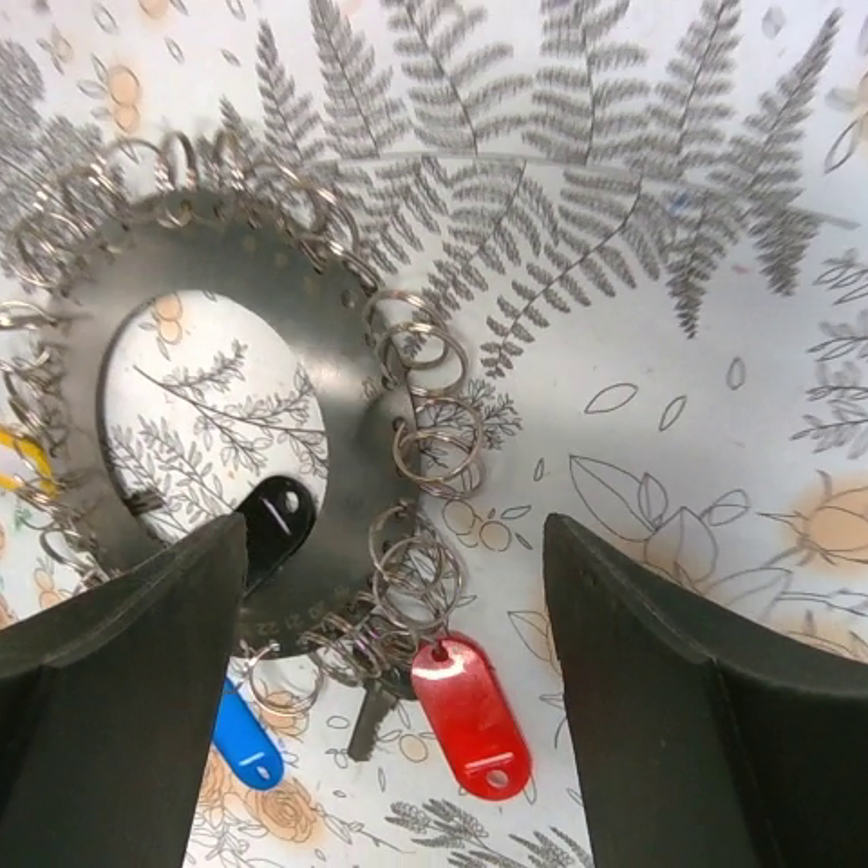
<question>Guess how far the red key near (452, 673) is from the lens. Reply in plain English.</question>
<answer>The depth of the red key near (452, 673) is 192 millimetres.</answer>
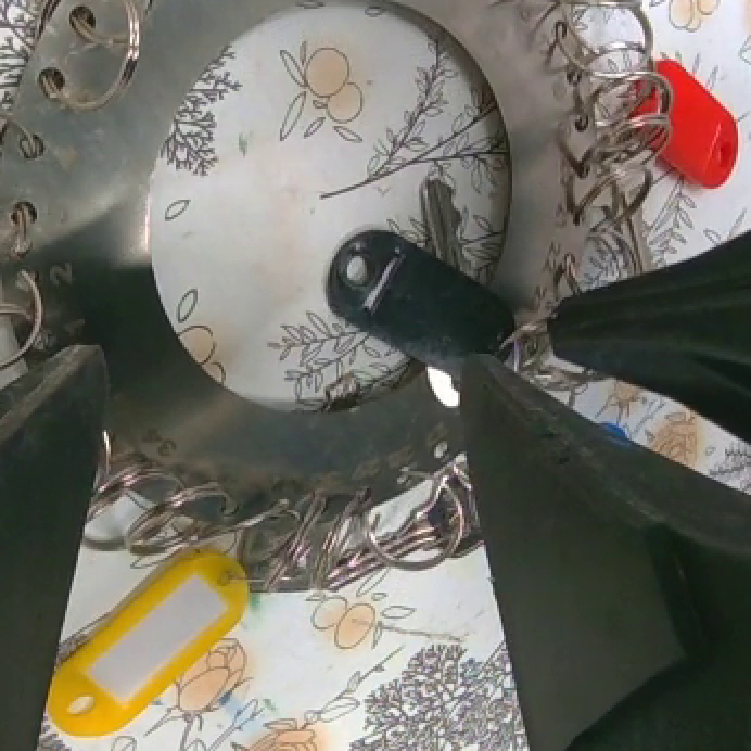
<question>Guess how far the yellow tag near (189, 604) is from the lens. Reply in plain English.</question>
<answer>The depth of the yellow tag near (189, 604) is 183 millimetres.</answer>
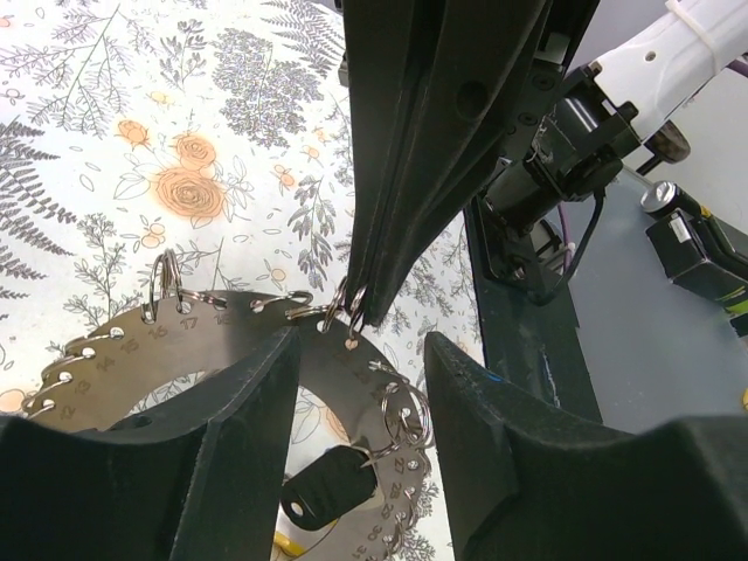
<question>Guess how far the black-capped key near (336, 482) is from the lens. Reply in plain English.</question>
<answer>The depth of the black-capped key near (336, 482) is 157 millimetres.</answer>
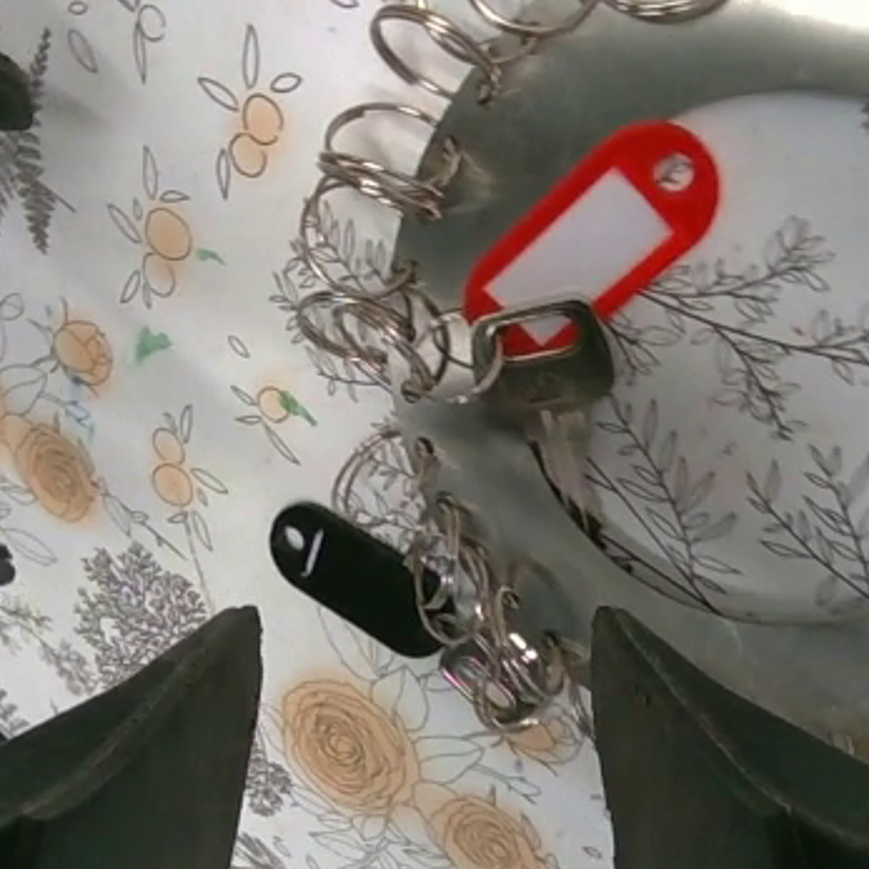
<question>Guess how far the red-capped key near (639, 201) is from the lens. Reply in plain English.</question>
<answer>The depth of the red-capped key near (639, 201) is 157 millimetres.</answer>
